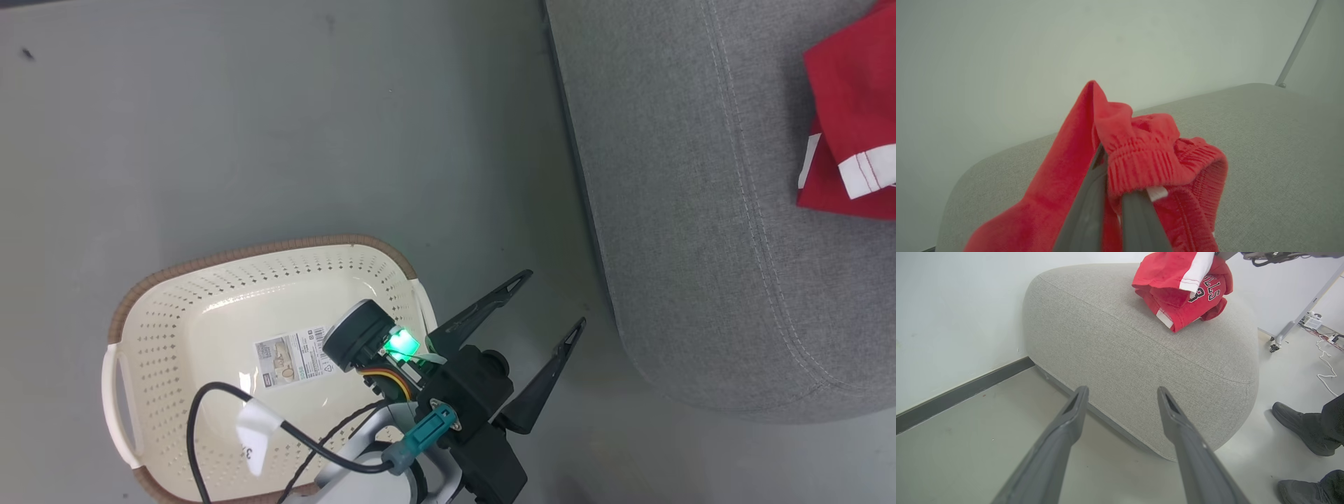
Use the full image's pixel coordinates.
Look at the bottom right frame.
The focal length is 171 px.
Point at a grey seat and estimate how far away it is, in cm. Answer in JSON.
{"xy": [1112, 343], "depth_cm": 31.6}
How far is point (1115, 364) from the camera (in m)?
0.327
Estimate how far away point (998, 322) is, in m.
0.427
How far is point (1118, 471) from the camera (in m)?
0.437
